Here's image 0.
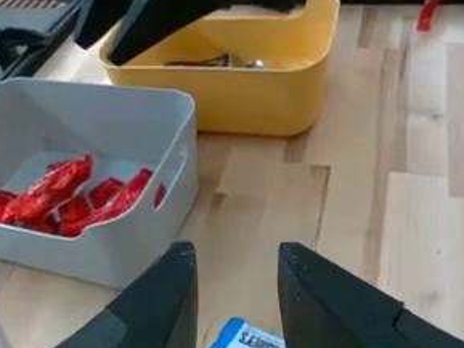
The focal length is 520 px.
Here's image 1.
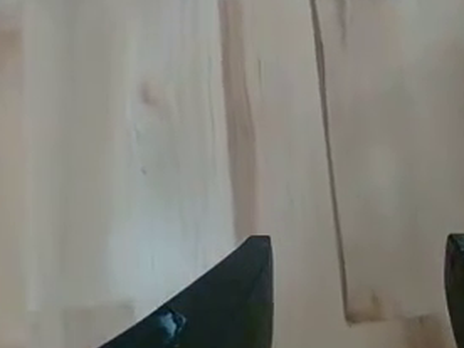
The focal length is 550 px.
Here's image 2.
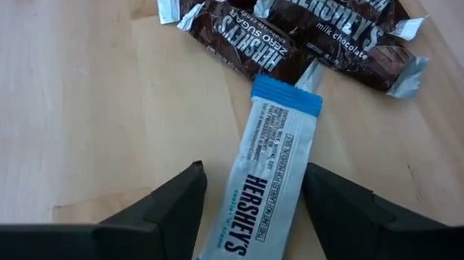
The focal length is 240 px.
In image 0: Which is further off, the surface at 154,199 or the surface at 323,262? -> The surface at 154,199 is farther.
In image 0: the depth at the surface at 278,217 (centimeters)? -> Around 40.1 centimetres.
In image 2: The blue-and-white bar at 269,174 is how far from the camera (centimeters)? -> Looks like 10.1 centimetres.
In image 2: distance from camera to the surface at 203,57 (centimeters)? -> Its depth is about 12.6 centimetres.
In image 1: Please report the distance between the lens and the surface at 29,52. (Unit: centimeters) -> The camera is 26.0 centimetres from the surface at 29,52.
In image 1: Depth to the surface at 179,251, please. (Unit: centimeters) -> It's 24.0 centimetres away.
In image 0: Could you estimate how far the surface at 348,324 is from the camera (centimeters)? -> That's 7.2 centimetres.
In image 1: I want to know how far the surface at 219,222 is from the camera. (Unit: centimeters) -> About 24.1 centimetres from the camera.
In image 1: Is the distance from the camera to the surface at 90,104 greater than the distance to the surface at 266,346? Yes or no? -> Yes
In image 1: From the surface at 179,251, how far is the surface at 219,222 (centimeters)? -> Close to 2.1 centimetres.
